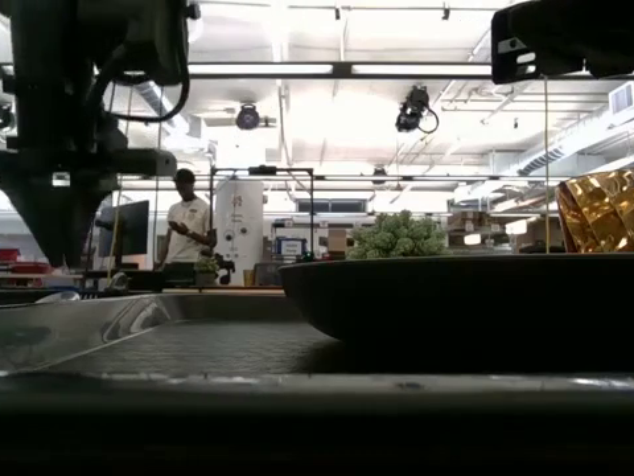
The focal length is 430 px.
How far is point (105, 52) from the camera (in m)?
0.313
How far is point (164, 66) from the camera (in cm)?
32.1
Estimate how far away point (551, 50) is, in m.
0.263
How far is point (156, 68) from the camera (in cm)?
32.4
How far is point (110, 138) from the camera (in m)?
0.374
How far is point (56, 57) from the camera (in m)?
0.318
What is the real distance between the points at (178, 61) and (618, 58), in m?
0.289
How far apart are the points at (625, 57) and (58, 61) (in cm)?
37.3
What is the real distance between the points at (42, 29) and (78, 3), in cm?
3.4
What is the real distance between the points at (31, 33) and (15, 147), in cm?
8.3
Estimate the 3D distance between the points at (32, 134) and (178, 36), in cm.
13.2
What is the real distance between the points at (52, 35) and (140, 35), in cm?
7.2
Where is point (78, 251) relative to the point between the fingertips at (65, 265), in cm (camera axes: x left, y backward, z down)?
-1.3, 0.3, -1.1
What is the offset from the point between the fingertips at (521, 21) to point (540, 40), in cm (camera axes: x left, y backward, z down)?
-1.4, -0.5, 0.8
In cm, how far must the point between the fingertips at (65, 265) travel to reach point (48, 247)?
2.1
